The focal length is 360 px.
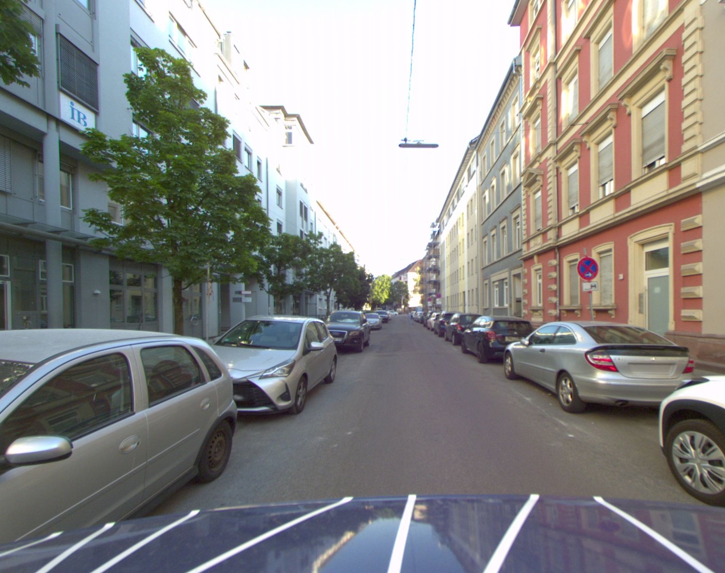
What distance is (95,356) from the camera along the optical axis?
10.3 feet

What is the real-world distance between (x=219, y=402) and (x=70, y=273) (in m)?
12.7

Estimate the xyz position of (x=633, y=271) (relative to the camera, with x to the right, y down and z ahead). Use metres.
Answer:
(7.92, -0.44, 9.49)

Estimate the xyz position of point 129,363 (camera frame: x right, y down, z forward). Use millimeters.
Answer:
(-1690, 592, 2945)

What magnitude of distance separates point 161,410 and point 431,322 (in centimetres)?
2585

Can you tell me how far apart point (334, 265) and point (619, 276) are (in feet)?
79.2

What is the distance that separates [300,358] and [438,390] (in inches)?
116

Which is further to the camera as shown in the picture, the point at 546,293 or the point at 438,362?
the point at 546,293

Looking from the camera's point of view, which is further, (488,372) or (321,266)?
(321,266)

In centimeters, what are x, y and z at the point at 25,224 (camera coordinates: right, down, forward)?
(-887, -159, 1135)

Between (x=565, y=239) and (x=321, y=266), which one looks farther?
(x=321, y=266)

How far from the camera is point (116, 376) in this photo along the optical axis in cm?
272

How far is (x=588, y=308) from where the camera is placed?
1167 centimetres

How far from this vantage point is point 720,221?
22.0ft

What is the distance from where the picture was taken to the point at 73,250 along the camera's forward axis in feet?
40.4

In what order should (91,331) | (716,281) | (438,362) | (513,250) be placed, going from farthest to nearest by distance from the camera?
(513,250) > (91,331) > (438,362) > (716,281)

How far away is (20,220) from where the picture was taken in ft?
36.8

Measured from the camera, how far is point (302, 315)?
3773 cm

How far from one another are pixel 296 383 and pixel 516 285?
715 inches

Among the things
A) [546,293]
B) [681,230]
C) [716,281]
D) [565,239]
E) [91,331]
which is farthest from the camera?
[546,293]

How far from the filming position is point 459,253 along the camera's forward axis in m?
39.3

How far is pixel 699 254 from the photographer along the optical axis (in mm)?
7146

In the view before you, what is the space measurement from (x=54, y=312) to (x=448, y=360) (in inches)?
438
